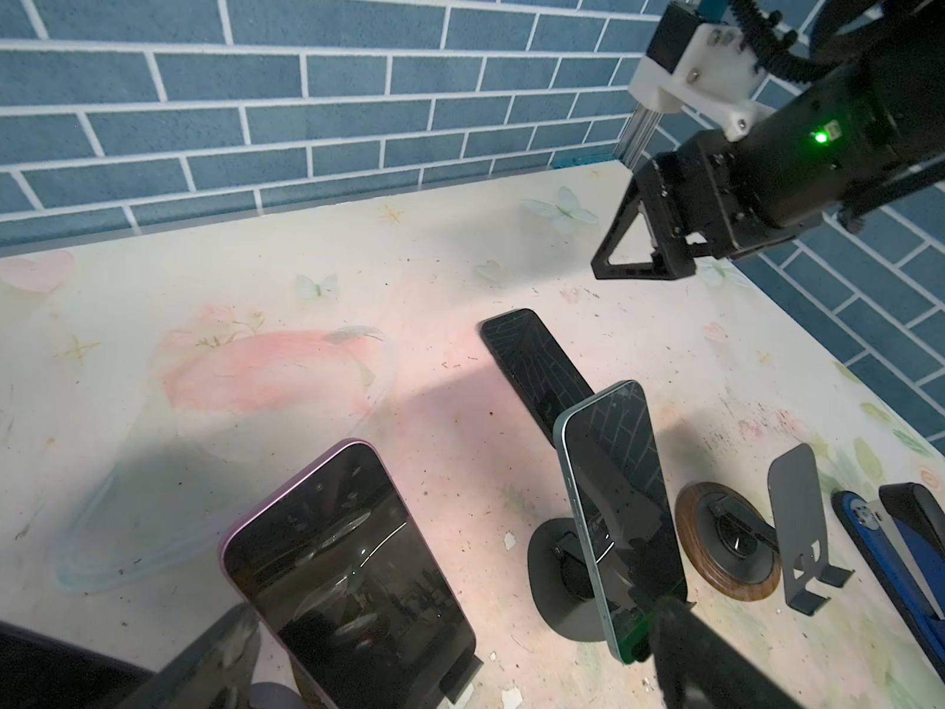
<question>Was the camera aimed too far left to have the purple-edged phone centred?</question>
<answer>no</answer>
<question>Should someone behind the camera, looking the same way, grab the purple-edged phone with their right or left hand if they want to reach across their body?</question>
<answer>right</answer>
